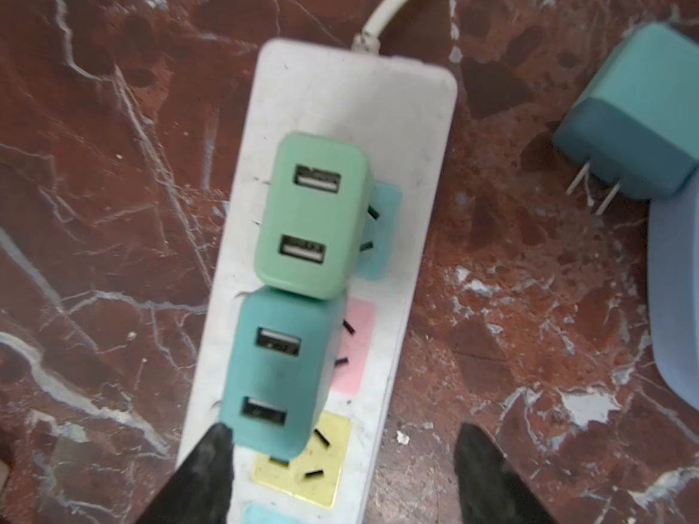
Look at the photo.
Input: Which has less clearance from the photo's bottom edge, the white power strip or the teal plug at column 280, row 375?
Output: the teal plug
Input: Trimming the picture strip by strip from its bottom, does the white power strip survive longer than the teal plug?
Output: yes
